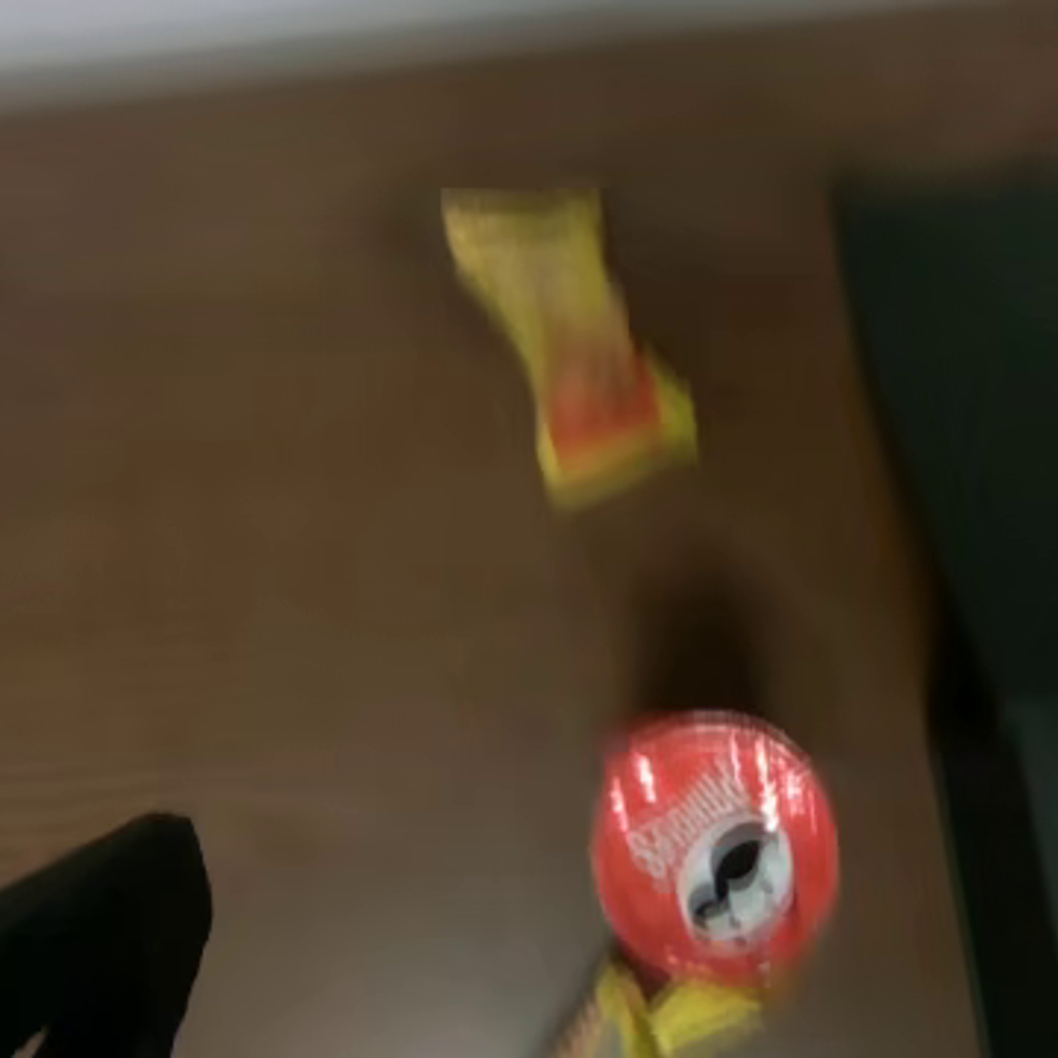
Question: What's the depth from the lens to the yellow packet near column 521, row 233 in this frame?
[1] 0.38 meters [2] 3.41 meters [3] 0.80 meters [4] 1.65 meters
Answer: 1

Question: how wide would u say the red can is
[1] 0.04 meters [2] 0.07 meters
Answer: 2

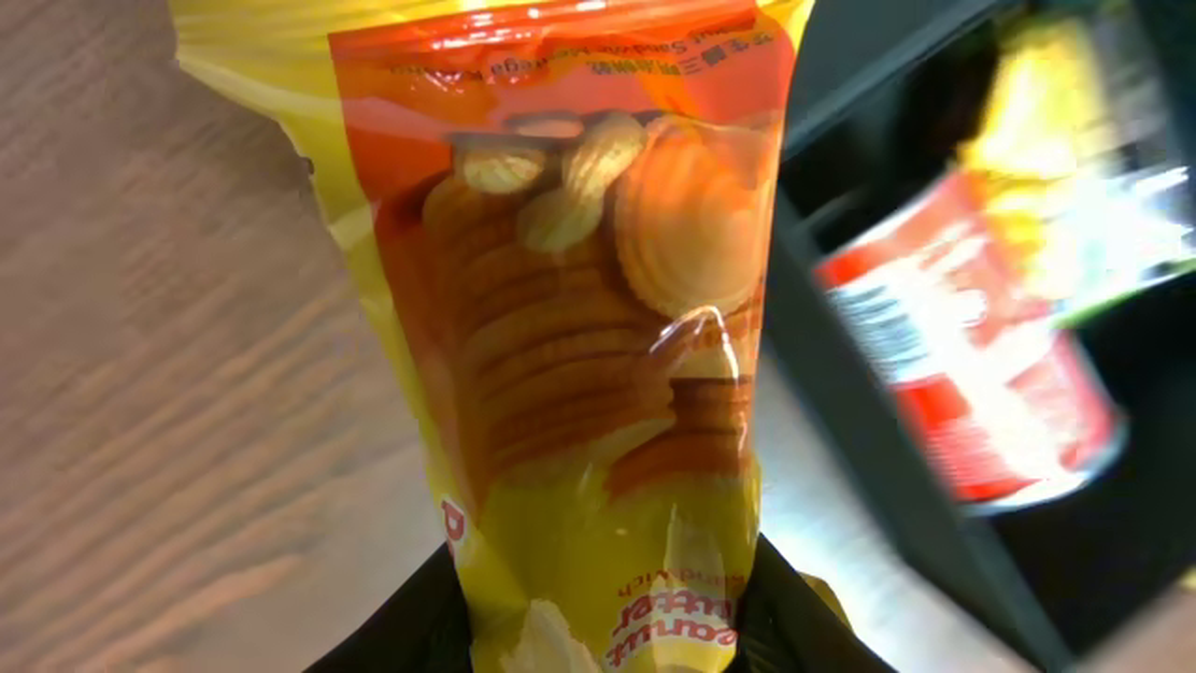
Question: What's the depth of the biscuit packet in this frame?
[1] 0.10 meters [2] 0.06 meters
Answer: 2

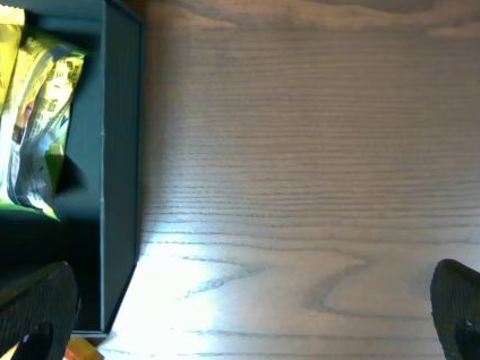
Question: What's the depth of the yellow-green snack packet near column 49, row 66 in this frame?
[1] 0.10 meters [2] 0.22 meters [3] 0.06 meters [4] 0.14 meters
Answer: 2

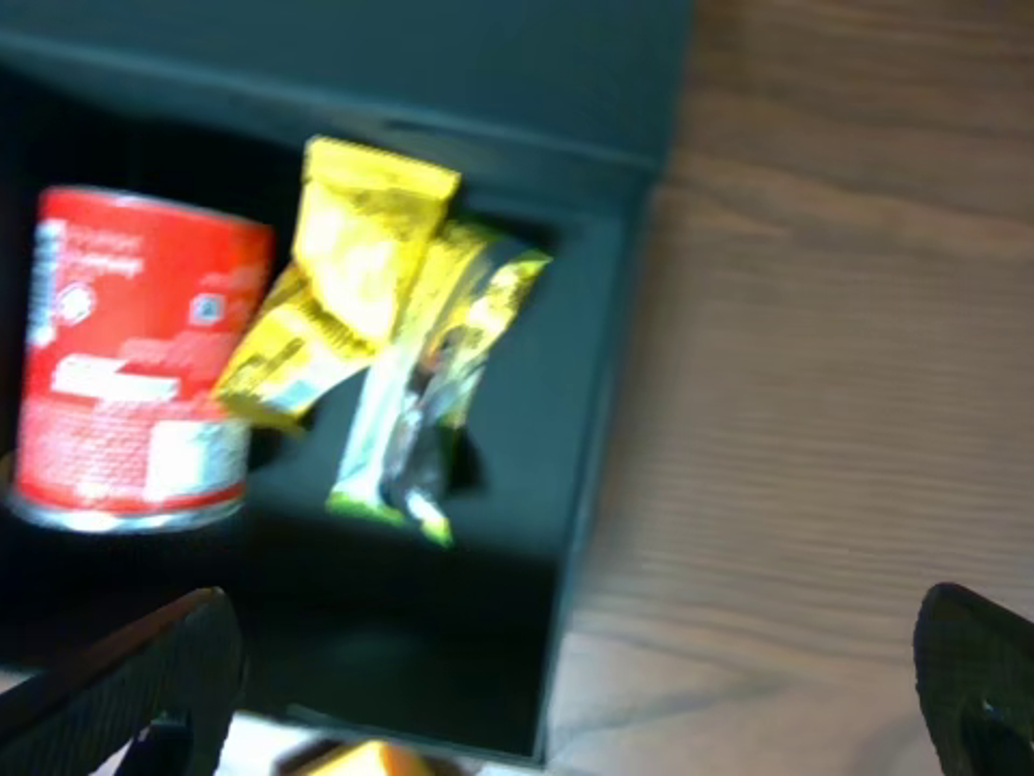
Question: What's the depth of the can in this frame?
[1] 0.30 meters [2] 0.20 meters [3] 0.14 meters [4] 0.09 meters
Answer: 2

